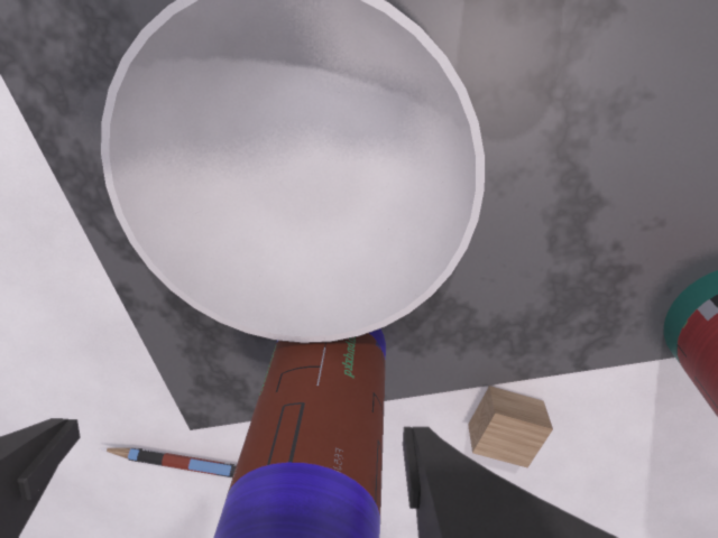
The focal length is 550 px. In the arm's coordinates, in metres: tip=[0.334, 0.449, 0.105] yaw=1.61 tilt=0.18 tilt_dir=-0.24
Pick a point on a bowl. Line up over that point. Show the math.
Bowl: pixel (293, 163)
Spot straight below the gripper: (328, 175)
Offset right in the picture ≈ -0.016 m
Offset up in the picture ≈ 0.005 m
Picture right, in the arm's axes = (cos(yaw), sin(yaw)) = (cos(1.61), sin(1.61)) = (-0.039, 0.999)
Picture up, in the arm's axes = (-sin(yaw), cos(yaw)) = (-0.999, -0.039)
Move = offset right · picture right + offset up · picture up = -0.016 · (-0.039, 0.999) + 0.005 · (-0.999, -0.039) = (-0.004, -0.016) m
Goal = tip + move = (0.334, 0.449) + (-0.004, -0.016) = (0.330, 0.433) m
Distance to move = √((-0.004)² + (-0.016)²) = 0.016 m
Lined up before the move (within 0.02 m)? 0.016 < 0.02, so yes
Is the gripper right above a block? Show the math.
Block: pixel (509, 427)
Spot straight below the gripper: (328, 175)
Offset right in the picture ≈ 0.093 m
Offset up in the picture ≈ -0.123 m
Picture right, in the arm's axes = (cos(yaw), sin(yaw)) = (cos(1.61), sin(1.61)) = (-0.039, 0.999)
Picture up, in the arm's axes = (-sin(yaw), cos(yaw)) = (-0.999, -0.039)
Move = offset right · picture right + offset up · picture up = 0.093 · (-0.039, 0.999) + (-0.123) · (-0.999, -0.039) = (0.119, 0.098) m
Goal = tip + move = (0.334, 0.449) + (0.119, 0.098) = (0.453, 0.547) m
Distance to move = √(0.119² + 0.098²) = 0.154 m
Lined up (within 0.02 m)? 0.154 ≥ 0.02, so no
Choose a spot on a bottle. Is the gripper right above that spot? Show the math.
Bottle: pixel (313, 445)
Spot straight below the gripper: (328, 175)
Offset right in the picture ≈ 0.004 m
Offset up in the picture ≈ -0.066 m
Picture right, in the arm's axes = (cos(yaw), sin(yaw)) = (cos(1.61), sin(1.61)) = (-0.039, 0.999)
Picture up, in the arm's axes = (-sin(yaw), cos(yaw)) = (-0.999, -0.039)
Move = offset right · picture right + offset up · picture up = 0.004 · (-0.039, 0.999) + (-0.066) · (-0.999, -0.039) = (0.066, 0.007) m
Goal = tip + move = (0.334, 0.449) + (0.066, 0.007) = (0.400, 0.456) m
Distance to move = √(0.066² + 0.007²) = 0.066 m
Lined up (within 0.02 m)? 0.066 ≥ 0.02, so no
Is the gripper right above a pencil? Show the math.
Pencil: pixel (174, 461)
Spot straight below the gripper: (328, 175)
Offset right in the picture ≈ -0.093 m
Offset up in the picture ≈ -0.182 m
Picture right, in the arm's axes = (cos(yaw), sin(yaw)) = (cos(1.61), sin(1.61)) = (-0.039, 0.999)
Picture up, in the arm's axes = (-sin(yaw), cos(yaw)) = (-0.999, -0.039)
Move = offset right · picture right + offset up · picture up = -0.093 · (-0.039, 0.999) + (-0.182) · (-0.999, -0.039) = (0.185, -0.086) m
Goal = tip + move = (0.334, 0.449) + (0.185, -0.086) = (0.519, 0.363) m
Distance to move = √(0.185² + (-0.086)²) = 0.204 m
Lined up (within 0.02 m)? 0.204 ≥ 0.02, so no
